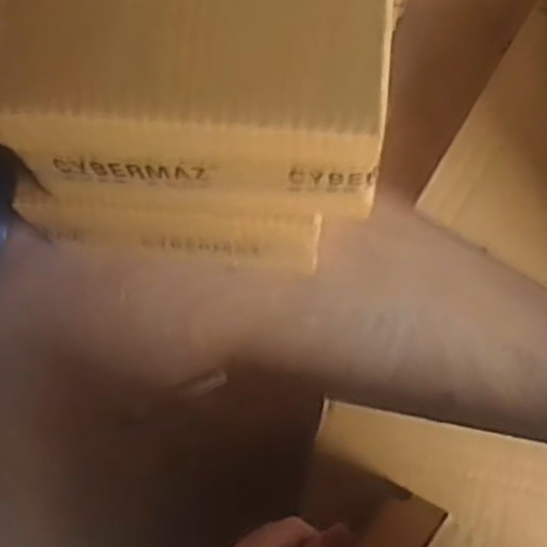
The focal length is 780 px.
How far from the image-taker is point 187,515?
2.012 ft

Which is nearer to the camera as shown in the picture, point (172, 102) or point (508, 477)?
point (172, 102)

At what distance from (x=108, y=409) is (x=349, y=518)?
0.207 metres

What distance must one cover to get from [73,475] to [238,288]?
19.4cm

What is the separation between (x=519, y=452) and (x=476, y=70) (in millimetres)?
309

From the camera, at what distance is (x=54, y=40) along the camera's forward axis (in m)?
0.390

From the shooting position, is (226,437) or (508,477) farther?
(226,437)

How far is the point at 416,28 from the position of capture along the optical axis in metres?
0.679

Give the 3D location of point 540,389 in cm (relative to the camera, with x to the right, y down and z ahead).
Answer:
(20.7, 8.9, 60.8)

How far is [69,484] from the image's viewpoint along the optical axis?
61.0 cm

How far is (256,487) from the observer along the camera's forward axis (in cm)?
61.7

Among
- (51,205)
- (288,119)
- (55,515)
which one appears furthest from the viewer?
(55,515)

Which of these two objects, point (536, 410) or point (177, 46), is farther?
point (536, 410)

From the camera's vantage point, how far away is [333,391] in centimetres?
62.1

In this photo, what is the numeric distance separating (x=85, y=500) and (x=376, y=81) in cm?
40.3

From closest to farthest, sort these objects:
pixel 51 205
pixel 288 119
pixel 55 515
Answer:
pixel 288 119
pixel 51 205
pixel 55 515

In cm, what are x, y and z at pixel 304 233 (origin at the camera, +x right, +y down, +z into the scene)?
(2.1, -2.7, 52.0)

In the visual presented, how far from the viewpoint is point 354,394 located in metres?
0.620

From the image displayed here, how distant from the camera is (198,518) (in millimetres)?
613

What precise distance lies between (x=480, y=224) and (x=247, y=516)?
0.293 meters

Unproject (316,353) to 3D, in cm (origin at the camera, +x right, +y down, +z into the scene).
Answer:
(3.4, 6.3, 62.6)

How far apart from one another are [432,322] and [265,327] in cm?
13.3

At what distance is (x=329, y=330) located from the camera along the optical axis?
2.061ft
